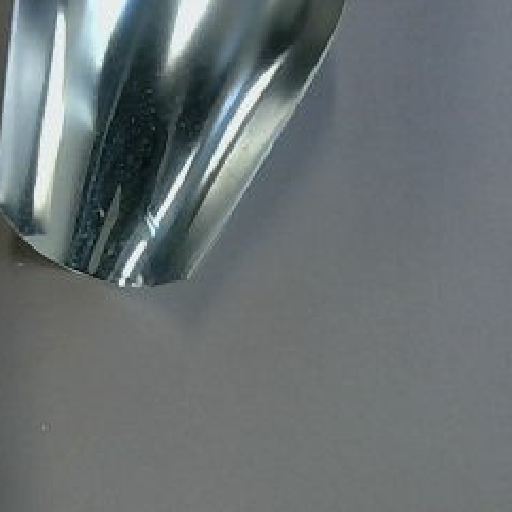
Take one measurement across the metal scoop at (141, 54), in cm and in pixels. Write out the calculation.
Actual size ≈ 9.1 cm
Edges: (12, 40), (310, 74)
Size in the image = √((310 - 12)² + (74 - 40)²) = 300 px
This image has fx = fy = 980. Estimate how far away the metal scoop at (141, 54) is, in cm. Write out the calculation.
Distance from the camera = focal length · actual size / size in the image = 980 · 9.1 / 300 = 29.7 cm
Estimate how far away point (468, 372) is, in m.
0.335
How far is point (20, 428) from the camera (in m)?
0.341
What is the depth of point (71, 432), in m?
0.340
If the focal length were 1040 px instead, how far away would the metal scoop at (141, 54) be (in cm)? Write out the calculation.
Distance from the camera = focal length · actual size / size in the image = 1040 · 9.1 / 300 = 31.5 cm
